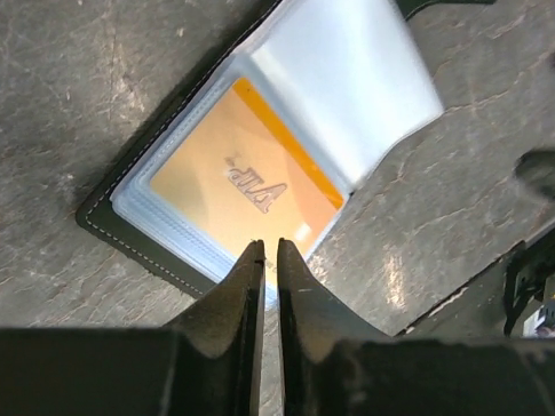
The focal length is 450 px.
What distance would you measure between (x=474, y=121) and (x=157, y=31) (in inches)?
8.10

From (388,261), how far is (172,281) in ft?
0.463

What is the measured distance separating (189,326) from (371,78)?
0.505ft

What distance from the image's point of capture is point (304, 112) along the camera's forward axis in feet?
0.620

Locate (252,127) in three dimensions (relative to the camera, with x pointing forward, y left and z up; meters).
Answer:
(0.175, 0.010, 0.032)

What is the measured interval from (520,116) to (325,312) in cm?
28.1

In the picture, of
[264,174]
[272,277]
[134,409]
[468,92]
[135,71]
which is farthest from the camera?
[468,92]

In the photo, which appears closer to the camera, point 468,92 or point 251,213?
point 251,213

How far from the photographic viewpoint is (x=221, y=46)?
0.550 feet

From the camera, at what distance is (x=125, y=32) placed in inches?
5.79

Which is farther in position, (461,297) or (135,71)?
(461,297)

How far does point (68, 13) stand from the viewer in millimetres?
136

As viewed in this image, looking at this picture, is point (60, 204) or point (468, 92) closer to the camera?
point (60, 204)

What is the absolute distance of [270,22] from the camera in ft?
0.550

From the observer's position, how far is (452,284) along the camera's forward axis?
12.89 inches

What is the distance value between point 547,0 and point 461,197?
0.136 meters

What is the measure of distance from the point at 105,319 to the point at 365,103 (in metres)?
0.145

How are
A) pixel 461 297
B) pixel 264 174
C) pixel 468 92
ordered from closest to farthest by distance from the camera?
pixel 264 174 → pixel 468 92 → pixel 461 297

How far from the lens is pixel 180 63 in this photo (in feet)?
0.528

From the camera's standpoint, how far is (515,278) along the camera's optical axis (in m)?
0.365

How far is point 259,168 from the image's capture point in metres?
0.183

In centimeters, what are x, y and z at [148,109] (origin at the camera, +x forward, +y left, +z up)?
(16.0, 4.7, 3.6)

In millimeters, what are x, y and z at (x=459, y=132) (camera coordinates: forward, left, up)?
(271, -111, 46)
